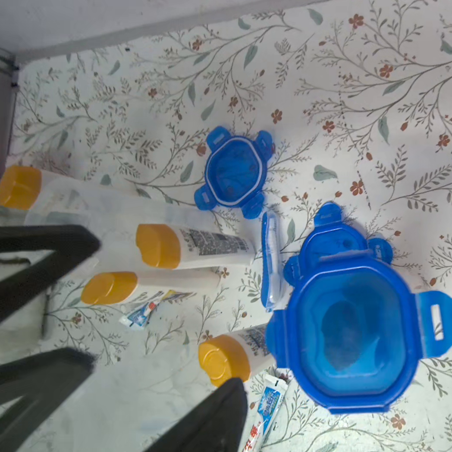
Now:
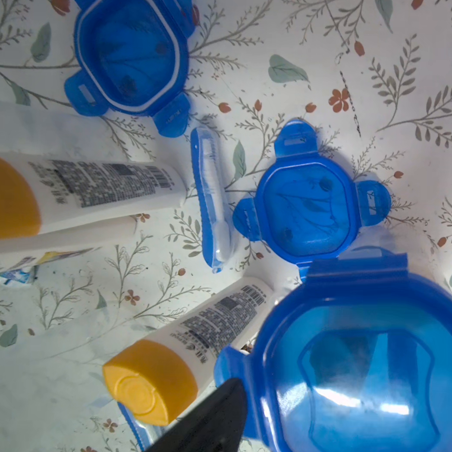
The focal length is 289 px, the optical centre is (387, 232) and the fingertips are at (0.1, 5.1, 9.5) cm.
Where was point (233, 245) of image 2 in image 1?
[281, 292]
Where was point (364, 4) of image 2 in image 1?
[371, 131]
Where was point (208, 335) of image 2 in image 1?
[260, 340]
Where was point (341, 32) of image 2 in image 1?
[358, 148]
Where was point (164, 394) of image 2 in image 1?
[231, 365]
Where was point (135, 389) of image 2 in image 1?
[215, 361]
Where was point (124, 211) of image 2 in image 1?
[219, 262]
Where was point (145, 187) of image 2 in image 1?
[232, 248]
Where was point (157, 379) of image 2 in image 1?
[228, 354]
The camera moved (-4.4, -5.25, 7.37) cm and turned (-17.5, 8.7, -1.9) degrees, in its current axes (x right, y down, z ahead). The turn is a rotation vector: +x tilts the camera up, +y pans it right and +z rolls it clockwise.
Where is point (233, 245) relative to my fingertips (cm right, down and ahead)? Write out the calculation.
Match in image 1: (281, 292)
Lens distortion: small, but non-square pixels can throw off triangulation
Depth ≈ 24.9 cm
Right of the camera = (x - centre x) * depth / focal length = (233 - 387) * 24.9 / 289 = -13.3 cm
Down from the camera = (y - centre y) * depth / focal length = (245 - 232) * 24.9 / 289 = 1.1 cm
From the fingertips = (right, down, depth) - fingertips = (-13.3, 1.1, 24.9) - (0.1, 5.1, 9.5) = (-13.4, -4.0, 15.4) cm
Between the fingers? no
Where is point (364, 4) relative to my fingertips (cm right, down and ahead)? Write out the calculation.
Match in image 1: (371, 131)
Lens distortion: small
Without the rotation = (371, 131) rotated by (17.5, -8.7, 1.9) degrees = (325, 11)
Disparity in x = 325 - 364 = -39 px
Pixels from centre = 325 - 387 = -62 px
Depth = (focal length * move right - pixels from centre * move ahead) / disparity = (289 * (-4.4) - (-62) * 7.37) / (-39) = (-1271.6 - (-456.94)) / (-39) = -814.66 / (-39) = 20.9 cm
Right of the camera ≈ -1.7 cm
Down from the camera ≈ -15.4 cm
From the fingertips = (right, down, depth) - fingertips = (-1.7, -15.4, 20.9) - (0.1, 5.1, 9.5) = (-1.8, -20.5, 11.4) cm
Between the fingers? no
